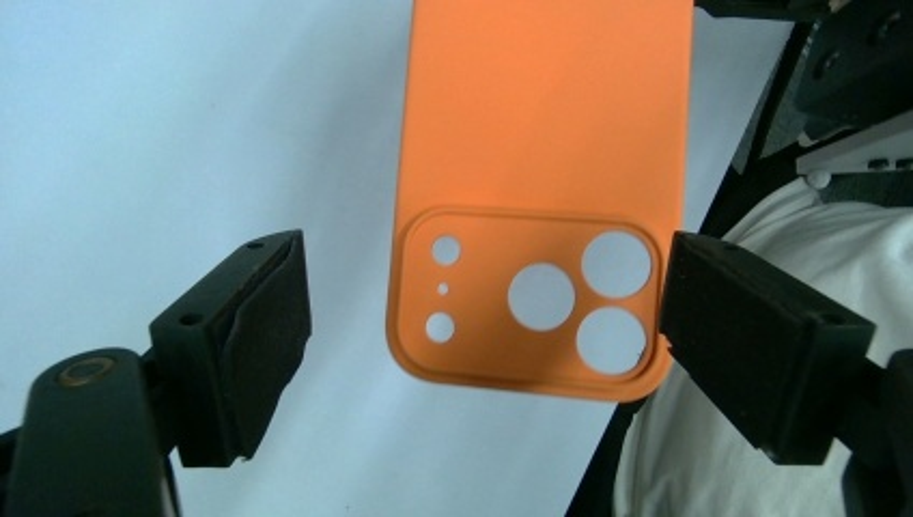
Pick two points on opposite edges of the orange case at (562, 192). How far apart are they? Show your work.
Physical size ≈ 7.3 cm
Endpoints: (398, 179), (681, 203)
Size in pixels = √((681 - 398)² + (203 - 179)²) = 284 px
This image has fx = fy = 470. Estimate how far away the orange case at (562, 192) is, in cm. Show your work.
Distance = focal length × physical size / size in pixels = 470 × 7.3 / 284 = 12.1 cm
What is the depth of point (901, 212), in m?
0.29
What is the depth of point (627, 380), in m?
0.12
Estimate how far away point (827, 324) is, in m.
0.06
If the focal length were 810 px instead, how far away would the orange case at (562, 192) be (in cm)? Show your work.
Distance = focal length × physical size / size in pixels = 810 × 7.3 / 284 = 20.8 cm
